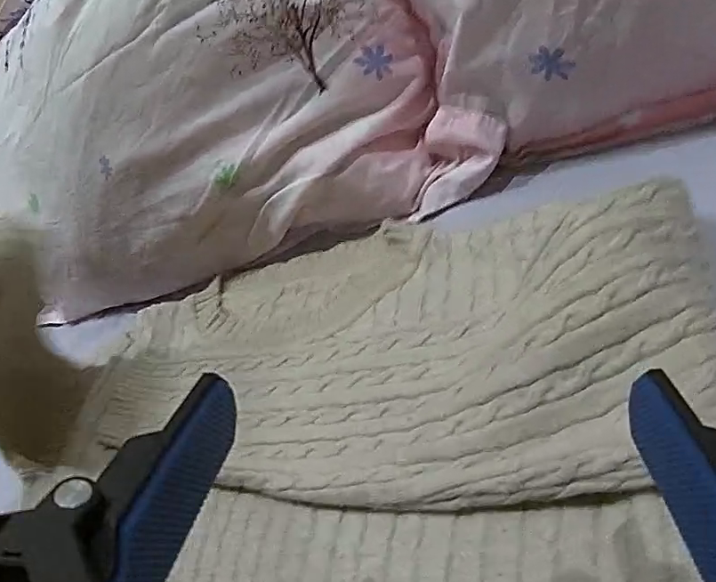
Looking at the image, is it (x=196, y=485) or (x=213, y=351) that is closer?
(x=196, y=485)

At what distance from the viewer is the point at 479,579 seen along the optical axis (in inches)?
6.89

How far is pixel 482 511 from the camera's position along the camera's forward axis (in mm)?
196

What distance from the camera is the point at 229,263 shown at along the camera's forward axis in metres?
0.437

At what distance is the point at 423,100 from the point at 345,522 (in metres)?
0.276

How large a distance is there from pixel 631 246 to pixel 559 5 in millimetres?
142

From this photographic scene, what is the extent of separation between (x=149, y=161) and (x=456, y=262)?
24.7 cm

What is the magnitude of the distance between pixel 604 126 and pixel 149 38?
0.315m

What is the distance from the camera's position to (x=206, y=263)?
0.439 metres

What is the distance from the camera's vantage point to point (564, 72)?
0.276m

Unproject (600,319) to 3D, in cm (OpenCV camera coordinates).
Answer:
(9.5, 1.3, 20.1)

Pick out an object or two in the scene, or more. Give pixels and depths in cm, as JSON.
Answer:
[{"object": "sweater", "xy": [438, 367], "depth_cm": 25.7}]

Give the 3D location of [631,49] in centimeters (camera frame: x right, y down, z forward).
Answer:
(14.7, -13.1, 25.0)

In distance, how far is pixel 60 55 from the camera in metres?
0.372

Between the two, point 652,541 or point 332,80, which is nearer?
point 652,541

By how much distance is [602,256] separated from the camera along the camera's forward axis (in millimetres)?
212

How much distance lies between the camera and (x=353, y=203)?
37.0 centimetres

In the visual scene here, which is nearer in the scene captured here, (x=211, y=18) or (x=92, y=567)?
(x=92, y=567)
